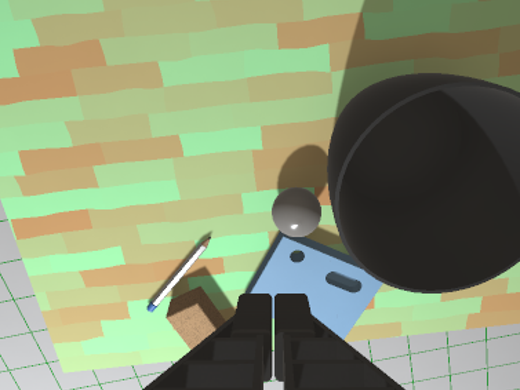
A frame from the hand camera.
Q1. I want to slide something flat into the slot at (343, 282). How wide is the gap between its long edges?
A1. 1.5 cm

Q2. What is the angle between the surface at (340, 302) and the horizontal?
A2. 0 degrees

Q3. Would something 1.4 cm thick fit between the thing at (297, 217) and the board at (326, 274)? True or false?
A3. false

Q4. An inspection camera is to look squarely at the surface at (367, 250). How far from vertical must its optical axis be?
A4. 86 degrees

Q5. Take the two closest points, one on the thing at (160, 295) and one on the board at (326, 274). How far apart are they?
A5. 5.5 cm

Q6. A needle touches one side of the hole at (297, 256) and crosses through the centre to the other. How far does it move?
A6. 1.4 cm

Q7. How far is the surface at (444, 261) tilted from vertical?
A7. 5 degrees

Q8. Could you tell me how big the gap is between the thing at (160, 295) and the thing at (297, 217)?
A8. 6.4 cm

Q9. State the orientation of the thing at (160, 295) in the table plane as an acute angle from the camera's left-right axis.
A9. 52 degrees

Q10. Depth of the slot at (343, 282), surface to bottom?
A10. 0.9 cm

